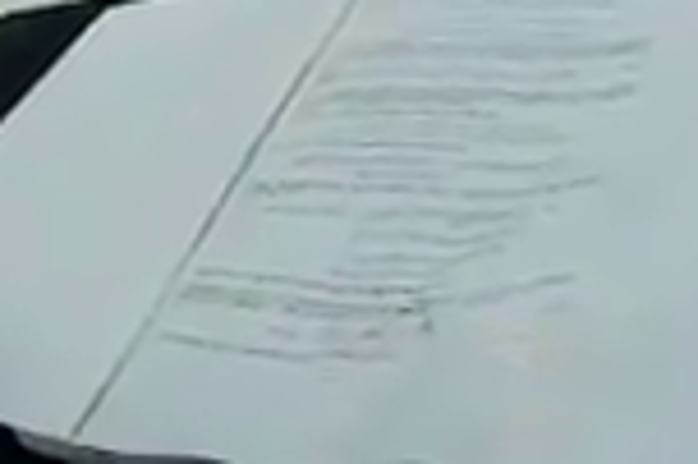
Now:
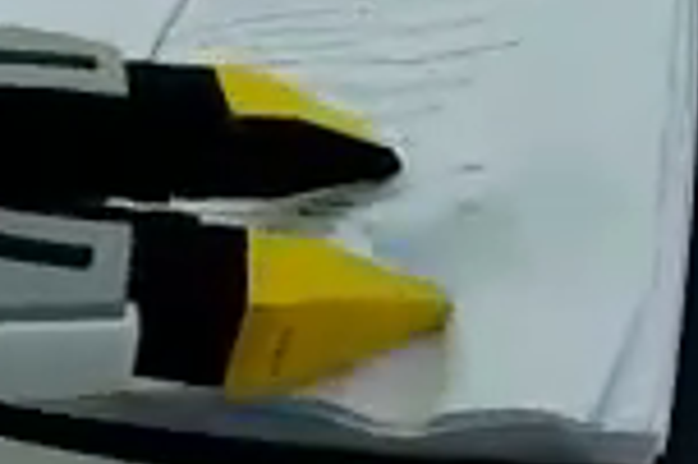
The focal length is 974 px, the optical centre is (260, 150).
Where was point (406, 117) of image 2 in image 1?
[488, 238]
